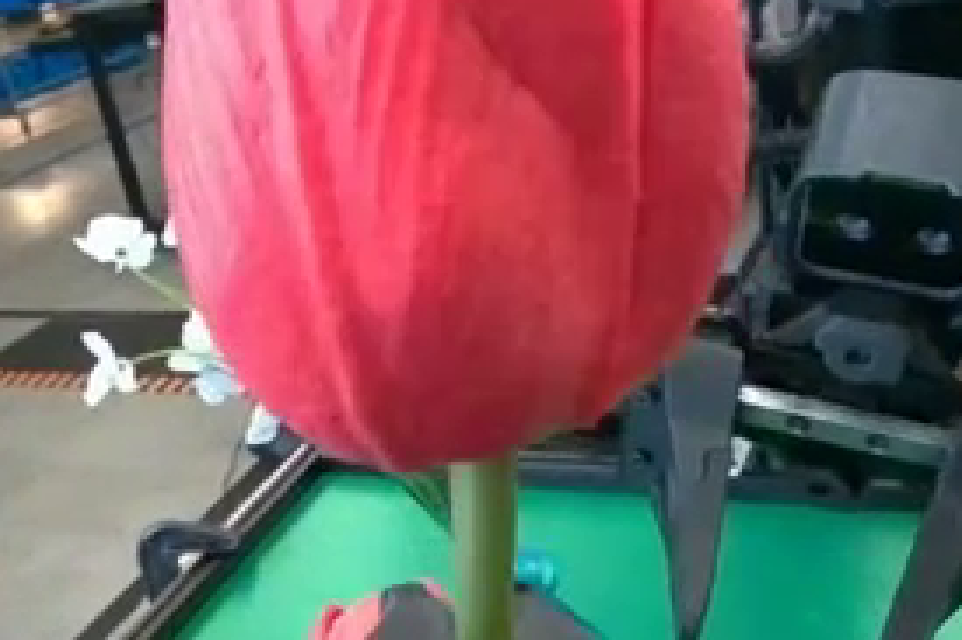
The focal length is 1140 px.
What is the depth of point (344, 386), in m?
0.080
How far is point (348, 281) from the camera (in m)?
0.077
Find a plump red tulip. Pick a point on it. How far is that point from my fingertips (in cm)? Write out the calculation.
Where the fingertips would meet: pixel (465, 639), depth ≈ 11.0 cm
Plump red tulip: pixel (456, 57), depth ≈ 7.2 cm
Ahead = object depth − fingertip depth = 7.2 − 11.0 = -3.8 cm
Right of the fingertips ≈ -0.4 cm
Down from the fingertips ≈ -4.3 cm
Straight-line distance = √(ahead² + right² + down²) = √((-3.8)² + (-0.4)² + (-4.3)²) = 5.8 cm
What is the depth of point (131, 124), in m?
5.399
